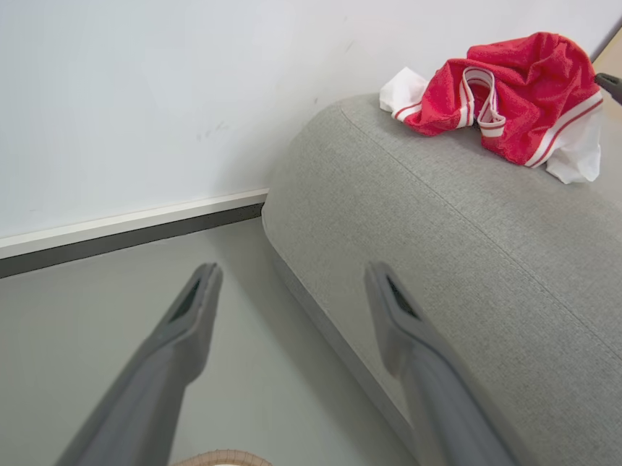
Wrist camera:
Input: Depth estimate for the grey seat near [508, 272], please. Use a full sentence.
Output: As far as I can tell, the grey seat near [508, 272] is 0.334 m from the camera.
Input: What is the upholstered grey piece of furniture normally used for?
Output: It is normally used for sitting or resting on.
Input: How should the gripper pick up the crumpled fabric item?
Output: Pinch a raised fold of the fabric and lift it slowly so it doesn't snag.
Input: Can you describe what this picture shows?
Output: A gripper's two grey fingers are held above a grey floor beside a padded grey piece of furniture, with a crumpled red and white cloth on top and a pale wall behind.
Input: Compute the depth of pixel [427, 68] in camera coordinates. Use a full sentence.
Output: Pixel [427, 68] is at a depth of 0.763 m.
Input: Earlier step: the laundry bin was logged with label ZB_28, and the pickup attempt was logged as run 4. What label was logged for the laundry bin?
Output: ZB_28
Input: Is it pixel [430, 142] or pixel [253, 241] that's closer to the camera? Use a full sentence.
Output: From the camera's viewpoint, the closer of pixel [430, 142] and pixel [253, 241] is pixel [430, 142].
